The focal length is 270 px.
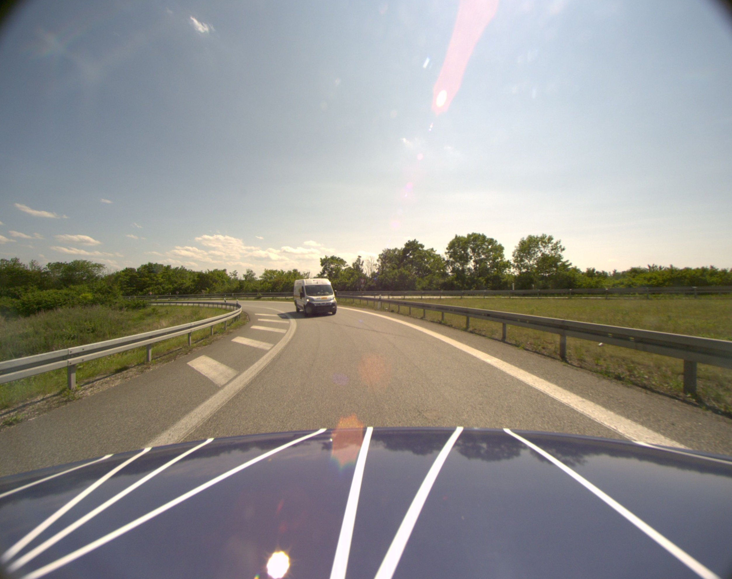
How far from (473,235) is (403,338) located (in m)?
37.0

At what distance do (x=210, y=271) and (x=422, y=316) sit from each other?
81.1 metres

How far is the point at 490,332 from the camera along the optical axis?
921 centimetres

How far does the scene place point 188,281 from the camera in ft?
252

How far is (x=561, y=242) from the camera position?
99.9 ft

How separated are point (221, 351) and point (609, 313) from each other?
15.8 m

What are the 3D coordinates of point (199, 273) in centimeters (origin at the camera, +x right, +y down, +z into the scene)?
(-4686, -441, 7620)

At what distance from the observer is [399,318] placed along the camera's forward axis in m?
14.0

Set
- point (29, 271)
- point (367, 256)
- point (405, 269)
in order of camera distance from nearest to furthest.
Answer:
point (405, 269) < point (367, 256) < point (29, 271)

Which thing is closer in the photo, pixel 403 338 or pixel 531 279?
pixel 403 338

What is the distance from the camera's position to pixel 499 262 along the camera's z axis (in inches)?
1414

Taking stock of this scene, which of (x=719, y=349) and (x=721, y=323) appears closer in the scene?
(x=719, y=349)

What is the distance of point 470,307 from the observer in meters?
18.3

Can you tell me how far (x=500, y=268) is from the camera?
35100 mm

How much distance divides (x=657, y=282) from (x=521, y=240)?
1279cm

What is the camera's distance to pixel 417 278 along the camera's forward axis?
4224 centimetres

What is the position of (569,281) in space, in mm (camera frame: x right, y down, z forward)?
(22450, -887, 28896)

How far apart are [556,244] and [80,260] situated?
113 metres

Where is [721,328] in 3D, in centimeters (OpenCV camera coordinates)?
(1053, 116, 764)

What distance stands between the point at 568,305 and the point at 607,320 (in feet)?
21.5

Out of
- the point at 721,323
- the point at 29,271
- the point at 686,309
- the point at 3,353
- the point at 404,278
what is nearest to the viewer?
the point at 721,323

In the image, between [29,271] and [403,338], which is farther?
[29,271]

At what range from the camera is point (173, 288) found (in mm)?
77611
